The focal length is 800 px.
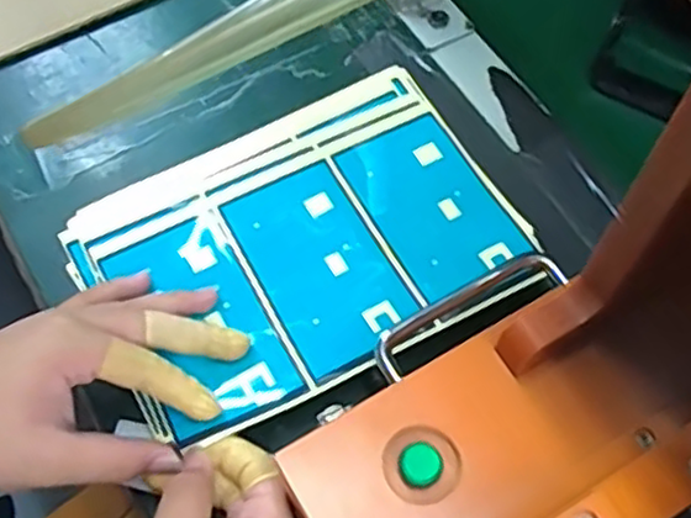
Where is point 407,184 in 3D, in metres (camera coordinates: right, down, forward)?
(0.037, -0.045, 0.481)

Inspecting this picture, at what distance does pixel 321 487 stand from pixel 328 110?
27.1 centimetres

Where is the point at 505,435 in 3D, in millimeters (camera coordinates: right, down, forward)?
(63, 70, 319)

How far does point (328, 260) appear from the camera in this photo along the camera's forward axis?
455mm

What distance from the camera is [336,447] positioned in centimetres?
31.8

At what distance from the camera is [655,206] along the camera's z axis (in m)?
0.25

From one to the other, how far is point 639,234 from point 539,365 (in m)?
0.09

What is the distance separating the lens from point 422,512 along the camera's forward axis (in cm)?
30.4

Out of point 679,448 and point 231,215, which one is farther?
point 231,215

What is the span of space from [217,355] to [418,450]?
0.465ft

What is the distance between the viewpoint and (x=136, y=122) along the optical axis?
1.757 ft

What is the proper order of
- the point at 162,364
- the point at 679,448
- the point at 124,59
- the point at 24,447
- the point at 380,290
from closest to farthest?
the point at 679,448
the point at 24,447
the point at 162,364
the point at 380,290
the point at 124,59

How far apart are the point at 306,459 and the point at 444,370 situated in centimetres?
6.7

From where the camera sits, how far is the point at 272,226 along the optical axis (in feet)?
1.53

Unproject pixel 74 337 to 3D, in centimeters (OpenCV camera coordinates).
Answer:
(-12.4, 3.6, 36.7)

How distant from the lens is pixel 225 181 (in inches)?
19.04

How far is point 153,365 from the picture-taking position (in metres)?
0.39

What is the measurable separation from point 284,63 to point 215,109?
63 mm

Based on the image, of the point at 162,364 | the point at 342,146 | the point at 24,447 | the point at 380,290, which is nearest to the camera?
the point at 24,447

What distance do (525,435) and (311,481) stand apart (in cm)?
8.6

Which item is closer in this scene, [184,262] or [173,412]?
[173,412]

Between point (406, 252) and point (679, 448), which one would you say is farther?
point (406, 252)

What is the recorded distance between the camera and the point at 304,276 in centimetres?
45.1
